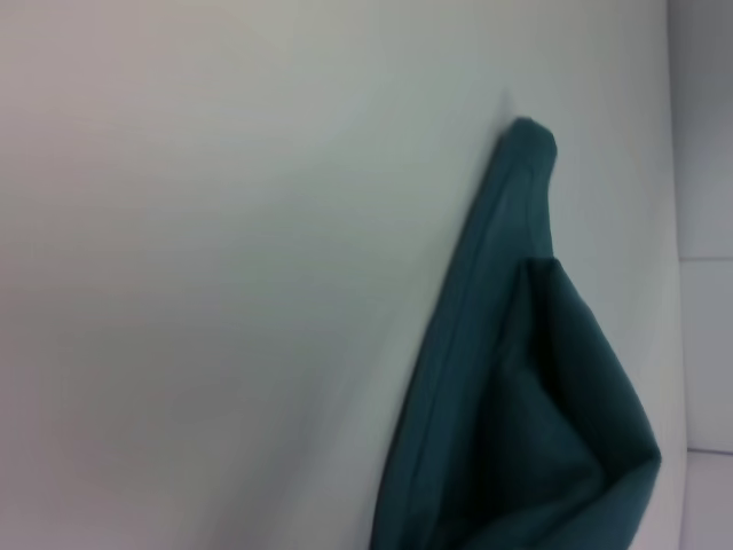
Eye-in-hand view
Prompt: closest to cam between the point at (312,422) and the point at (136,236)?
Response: The point at (136,236).

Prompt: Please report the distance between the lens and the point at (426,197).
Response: Around 20.4cm.

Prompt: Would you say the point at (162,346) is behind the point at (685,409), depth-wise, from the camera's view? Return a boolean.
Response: False

